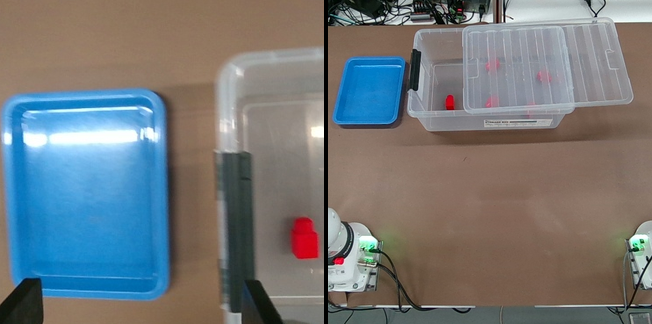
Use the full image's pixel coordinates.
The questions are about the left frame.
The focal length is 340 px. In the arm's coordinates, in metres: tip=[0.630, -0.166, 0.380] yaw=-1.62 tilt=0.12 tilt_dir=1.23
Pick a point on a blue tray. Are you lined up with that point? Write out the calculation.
Blue tray: pixel (86, 194)
Going straight down, the gripper lands at: (184, 196)
Error right in the image ≈ -0.163 m
Error up in the image ≈ 0.004 m
Image right, in the arm's axes = (cos(yaw), sin(yaw)) = (cos(-1.62), sin(-1.62)) = (-0.049, -0.999)
Image up, in the arm's axes = (-sin(yaw), cos(yaw)) = (0.999, -0.049)
Move = error right · image right + error up · image up = -0.163 · (-0.049, -0.999) + 0.004 · (0.999, -0.049) = (0.012, 0.163) m
Goal = tip + move = (0.630, -0.166) + (0.012, 0.163) = (0.642, -0.003) m
Length of the move = √(0.012² + 0.163²) = 0.163 m
Lined up (within 0.02 m)? 0.163 ≥ 0.02, so no
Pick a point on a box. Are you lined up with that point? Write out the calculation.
Box: pixel (231, 80)
Going straight down, the gripper lands at: (184, 196)
Error right in the image ≈ 0.061 m
Error up in the image ≈ 0.147 m
Image right, in the arm's axes = (cos(yaw), sin(yaw)) = (cos(-1.62), sin(-1.62)) = (-0.049, -0.999)
Image up, in the arm's axes = (-sin(yaw), cos(yaw)) = (0.999, -0.049)
Move = error right · image right + error up · image up = 0.061 · (-0.049, -0.999) + 0.147 · (0.999, -0.049) = (0.144, -0.068) m
Goal = tip + move = (0.630, -0.166) + (0.144, -0.068) = (0.774, -0.234) m
Length of the move = √(0.144² + (-0.068)²) = 0.159 m
Lined up (within 0.02 m)? 0.159 ≥ 0.02, so no
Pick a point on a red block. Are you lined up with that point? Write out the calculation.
Red block: pixel (304, 238)
Going straight down, the gripper lands at: (184, 196)
Error right in the image ≈ 0.177 m
Error up in the image ≈ -0.057 m
Image right, in the arm's axes = (cos(yaw), sin(yaw)) = (cos(-1.62), sin(-1.62)) = (-0.049, -0.999)
Image up, in the arm's axes = (-sin(yaw), cos(yaw)) = (0.999, -0.049)
Move = error right · image right + error up · image up = 0.177 · (-0.049, -0.999) + (-0.057) · (0.999, -0.049) = (-0.066, -0.174) m
Goal = tip + move = (0.630, -0.166) + (-0.066, -0.174) = (0.564, -0.340) m
Length of the move = √((-0.066)² + (-0.174)²) = 0.186 m
Lined up (within 0.02 m)? 0.186 ≥ 0.02, so no
